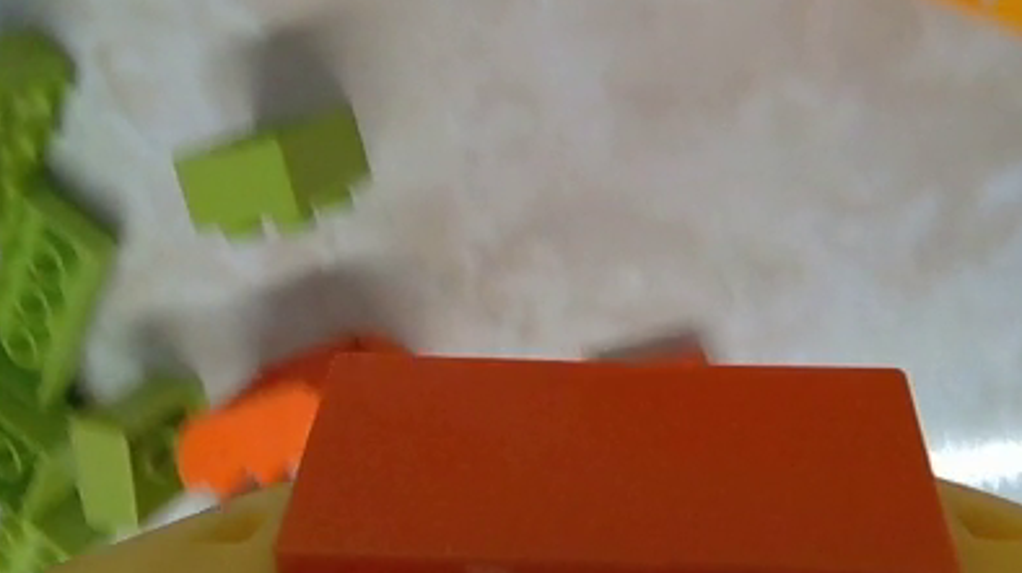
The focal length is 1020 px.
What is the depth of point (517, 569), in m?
0.07
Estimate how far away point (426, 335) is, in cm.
26.8
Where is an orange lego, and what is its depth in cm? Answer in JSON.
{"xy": [678, 561], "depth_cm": 6.6}
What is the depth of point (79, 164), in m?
0.29
